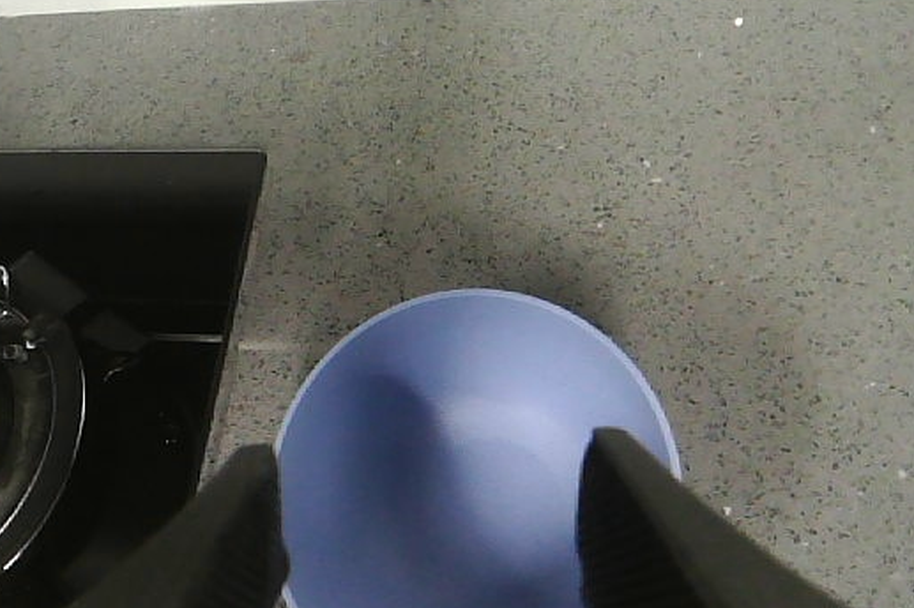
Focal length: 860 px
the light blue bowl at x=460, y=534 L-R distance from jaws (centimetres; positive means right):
+1.4
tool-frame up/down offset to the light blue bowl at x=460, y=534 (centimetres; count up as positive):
-15.8
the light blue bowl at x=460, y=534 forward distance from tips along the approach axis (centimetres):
19.7
